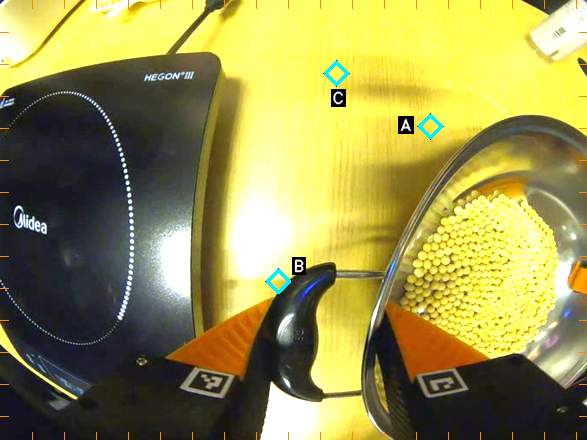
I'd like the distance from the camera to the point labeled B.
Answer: 18.6 cm or so.
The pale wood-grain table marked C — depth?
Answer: 18.6 cm, roughly.
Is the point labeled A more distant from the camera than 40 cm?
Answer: no
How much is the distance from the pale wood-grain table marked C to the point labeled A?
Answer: About 8.9 cm.
